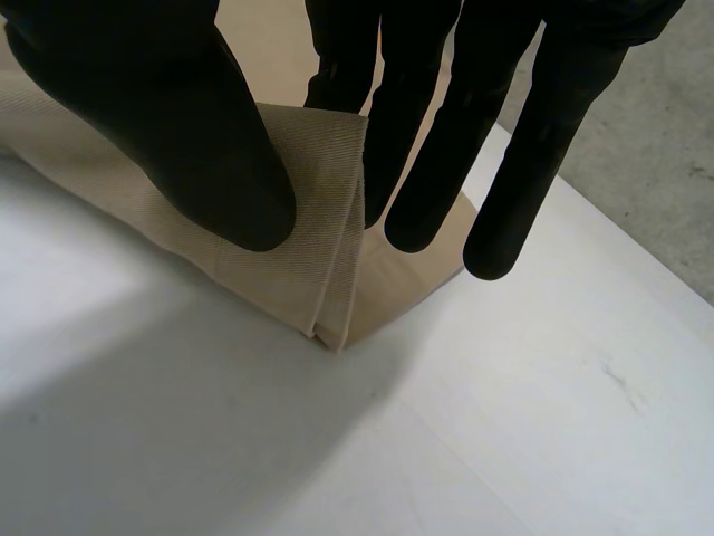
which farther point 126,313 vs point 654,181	Point 654,181
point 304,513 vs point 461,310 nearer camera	Point 304,513
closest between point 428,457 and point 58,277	Point 58,277
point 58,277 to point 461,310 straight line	18.5 cm
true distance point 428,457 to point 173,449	9.1 cm
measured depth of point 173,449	12.5 cm
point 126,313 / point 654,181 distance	64.5 cm
